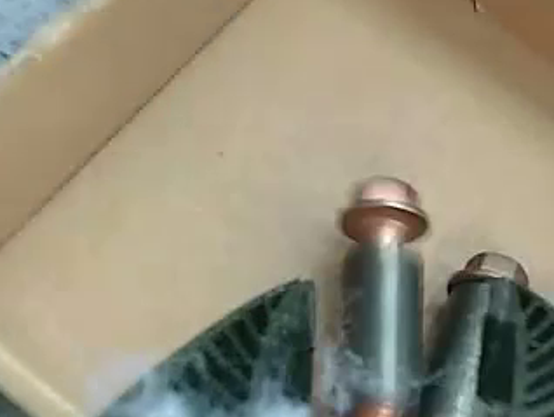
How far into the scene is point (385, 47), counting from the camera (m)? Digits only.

0.211

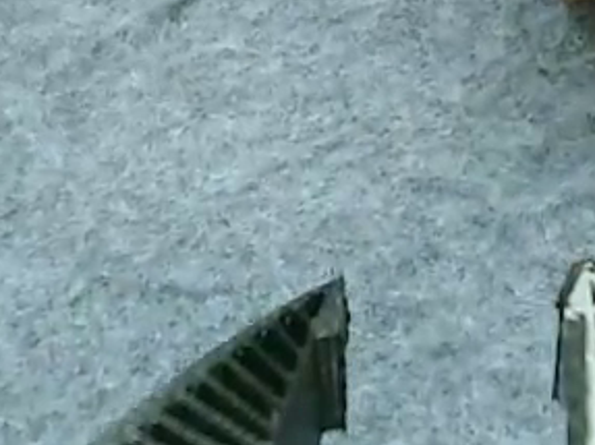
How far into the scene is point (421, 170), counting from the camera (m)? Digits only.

0.180

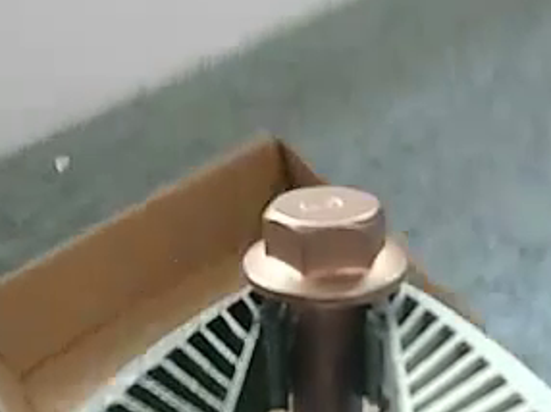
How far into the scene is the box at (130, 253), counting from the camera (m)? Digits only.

0.391

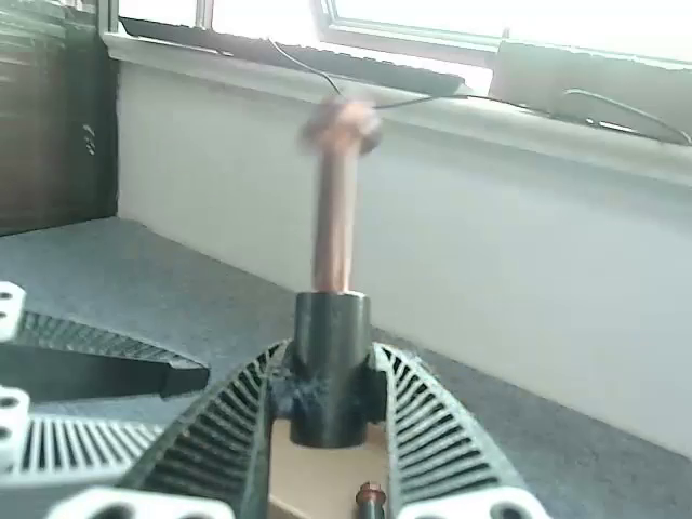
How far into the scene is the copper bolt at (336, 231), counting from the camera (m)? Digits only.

0.118

